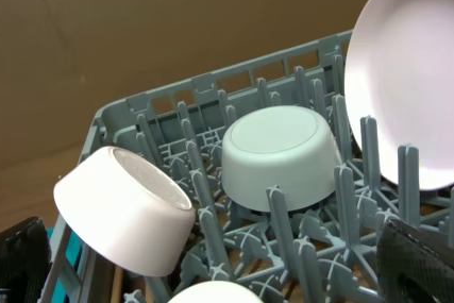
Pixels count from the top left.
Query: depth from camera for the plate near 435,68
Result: 0.289 m.
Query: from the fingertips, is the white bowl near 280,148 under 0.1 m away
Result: No.
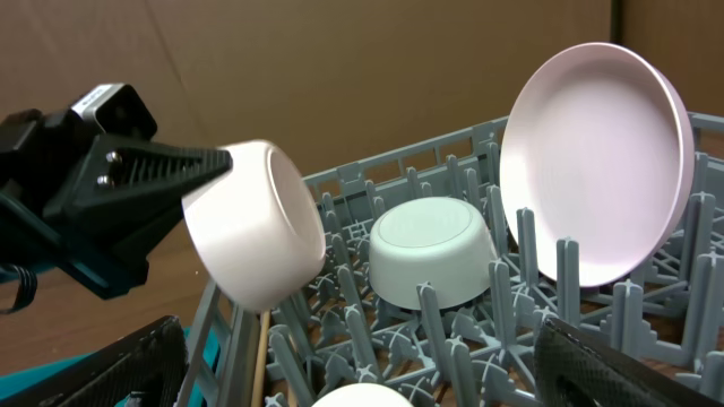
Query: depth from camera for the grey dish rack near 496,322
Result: 0.277 m.
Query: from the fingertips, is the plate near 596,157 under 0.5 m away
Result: Yes.
